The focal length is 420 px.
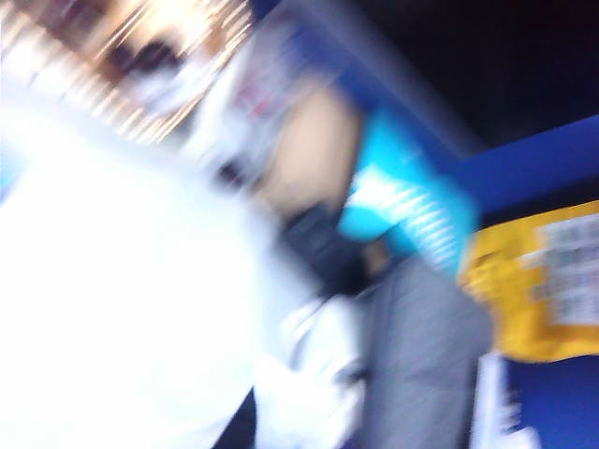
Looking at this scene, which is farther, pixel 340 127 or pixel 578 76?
pixel 340 127

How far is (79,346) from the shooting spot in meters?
0.28

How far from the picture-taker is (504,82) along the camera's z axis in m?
0.28

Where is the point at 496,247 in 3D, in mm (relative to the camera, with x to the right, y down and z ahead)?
(251, 32, 560)

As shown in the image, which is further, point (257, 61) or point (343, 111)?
point (343, 111)

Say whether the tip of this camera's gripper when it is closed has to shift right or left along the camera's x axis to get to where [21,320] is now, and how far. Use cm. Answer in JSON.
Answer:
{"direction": "left", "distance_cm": 16.8}

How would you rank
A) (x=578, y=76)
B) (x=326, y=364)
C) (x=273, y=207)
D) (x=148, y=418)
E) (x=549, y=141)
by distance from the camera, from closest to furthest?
(x=578, y=76) < (x=148, y=418) < (x=326, y=364) < (x=273, y=207) < (x=549, y=141)

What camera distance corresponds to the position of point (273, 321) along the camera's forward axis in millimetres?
393

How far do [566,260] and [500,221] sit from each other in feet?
0.31

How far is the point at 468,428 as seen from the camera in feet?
1.30

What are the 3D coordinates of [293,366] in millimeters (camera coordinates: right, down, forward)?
(-11, 133, 397)

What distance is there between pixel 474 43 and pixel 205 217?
24.2cm

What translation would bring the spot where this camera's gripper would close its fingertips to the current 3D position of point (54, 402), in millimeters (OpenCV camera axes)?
(-148, 76, 173)

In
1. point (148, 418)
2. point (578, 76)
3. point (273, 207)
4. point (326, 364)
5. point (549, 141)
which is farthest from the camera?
point (549, 141)

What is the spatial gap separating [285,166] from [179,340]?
18.4 centimetres

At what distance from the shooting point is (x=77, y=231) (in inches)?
11.79

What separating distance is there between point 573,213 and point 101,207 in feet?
1.60

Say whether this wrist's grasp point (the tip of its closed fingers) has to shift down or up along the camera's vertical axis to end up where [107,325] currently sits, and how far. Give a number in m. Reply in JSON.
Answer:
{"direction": "down", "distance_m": 0.034}

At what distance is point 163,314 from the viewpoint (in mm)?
326

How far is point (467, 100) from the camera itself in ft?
0.97

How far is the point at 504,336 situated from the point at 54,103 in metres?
0.55

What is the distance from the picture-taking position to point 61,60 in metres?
0.28

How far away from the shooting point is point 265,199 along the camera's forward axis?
0.40 m

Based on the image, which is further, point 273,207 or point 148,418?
point 273,207

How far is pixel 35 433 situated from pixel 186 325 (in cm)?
11.6

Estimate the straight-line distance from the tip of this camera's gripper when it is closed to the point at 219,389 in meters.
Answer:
0.27

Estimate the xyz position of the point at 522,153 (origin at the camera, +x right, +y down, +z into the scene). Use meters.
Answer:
(0.244, -0.078, 0.479)
